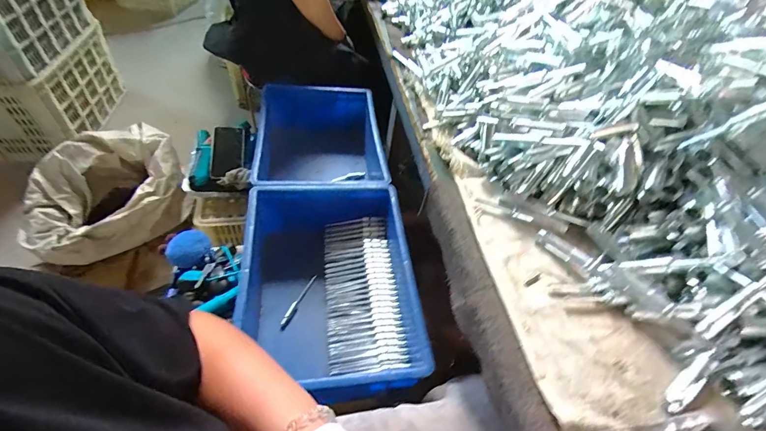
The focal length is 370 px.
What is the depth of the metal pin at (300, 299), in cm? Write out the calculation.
Endpoints: (315, 275), (281, 329)
True span ≈ 12.7 cm
Apparent span = √((315 - 281)² + (329 - 275)²) = 64 px
Distance = focal length × true span / apparent span = 370 × 12.7 / 64 = 73.4 cm
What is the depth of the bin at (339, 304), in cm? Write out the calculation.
Endpoints: (333, 185), (333, 406)
True span ≈ 41.3 cm
Apparent span = 406 - 185 = 221 px
Distance = focal length × true span / apparent span = 370 × 41.3 / 221 = 69.1 cm
